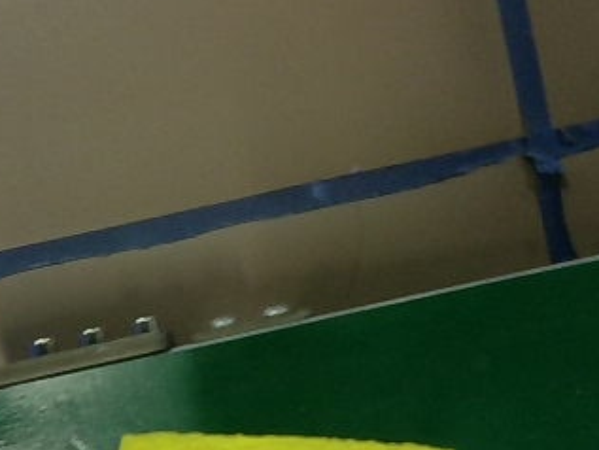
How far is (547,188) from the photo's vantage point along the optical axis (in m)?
0.30

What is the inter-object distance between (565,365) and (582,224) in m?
0.09

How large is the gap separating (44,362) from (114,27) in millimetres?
125

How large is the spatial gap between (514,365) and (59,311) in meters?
0.15

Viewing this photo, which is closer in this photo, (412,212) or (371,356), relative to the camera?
(371,356)

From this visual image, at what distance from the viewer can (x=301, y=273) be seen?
0.962 feet

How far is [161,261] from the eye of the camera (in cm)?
29.2

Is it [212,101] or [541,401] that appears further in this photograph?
[212,101]

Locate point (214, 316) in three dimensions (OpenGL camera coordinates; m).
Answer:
(-0.029, -0.031, -0.291)

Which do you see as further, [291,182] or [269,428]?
[291,182]

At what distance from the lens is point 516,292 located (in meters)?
0.23

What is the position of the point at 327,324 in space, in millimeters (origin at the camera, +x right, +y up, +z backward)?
(7, -25, -223)

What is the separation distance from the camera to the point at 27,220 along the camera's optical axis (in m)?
0.29

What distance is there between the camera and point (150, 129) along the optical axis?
0.968 feet

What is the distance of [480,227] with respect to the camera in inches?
11.68

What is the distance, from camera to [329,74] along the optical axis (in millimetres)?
299

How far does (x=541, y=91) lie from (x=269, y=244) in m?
0.10

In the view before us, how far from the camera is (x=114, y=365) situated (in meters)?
0.22

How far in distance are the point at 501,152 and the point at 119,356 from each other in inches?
5.81

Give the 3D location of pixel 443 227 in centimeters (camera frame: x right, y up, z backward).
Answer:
(4.7, -0.1, -29.6)

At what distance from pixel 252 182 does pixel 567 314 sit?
0.371 feet
